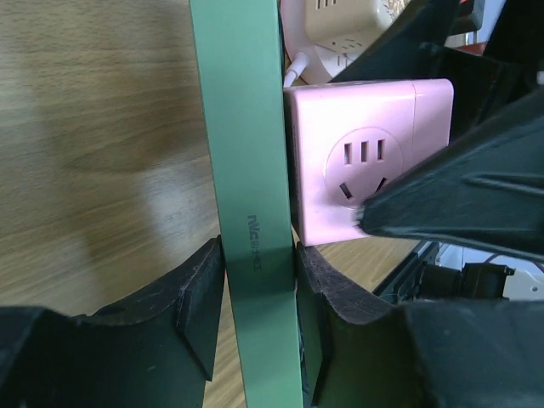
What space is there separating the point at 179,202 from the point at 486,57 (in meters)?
0.18

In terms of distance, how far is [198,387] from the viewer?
0.10m

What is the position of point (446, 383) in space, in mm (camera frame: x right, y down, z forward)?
(15, 15, 29)

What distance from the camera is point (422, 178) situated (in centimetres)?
9.9

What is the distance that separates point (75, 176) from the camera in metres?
0.17

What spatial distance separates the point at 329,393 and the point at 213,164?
8.0 cm

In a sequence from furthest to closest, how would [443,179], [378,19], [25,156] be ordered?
[378,19]
[25,156]
[443,179]

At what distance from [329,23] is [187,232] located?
170mm

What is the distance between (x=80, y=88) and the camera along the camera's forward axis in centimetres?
16.3

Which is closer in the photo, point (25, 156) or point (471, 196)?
point (471, 196)

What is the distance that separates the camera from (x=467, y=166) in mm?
97

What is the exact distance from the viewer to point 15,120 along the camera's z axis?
146 mm

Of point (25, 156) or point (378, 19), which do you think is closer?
point (25, 156)

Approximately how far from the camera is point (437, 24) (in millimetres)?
167

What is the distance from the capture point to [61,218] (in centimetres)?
16.5

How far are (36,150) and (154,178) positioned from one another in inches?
2.37

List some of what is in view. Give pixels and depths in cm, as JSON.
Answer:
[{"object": "strip", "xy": [246, 170], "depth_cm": 12.1}, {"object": "pink cube", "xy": [365, 161], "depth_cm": 12.1}]

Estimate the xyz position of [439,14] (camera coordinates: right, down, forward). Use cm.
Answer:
(8.3, -9.7, 16.5)
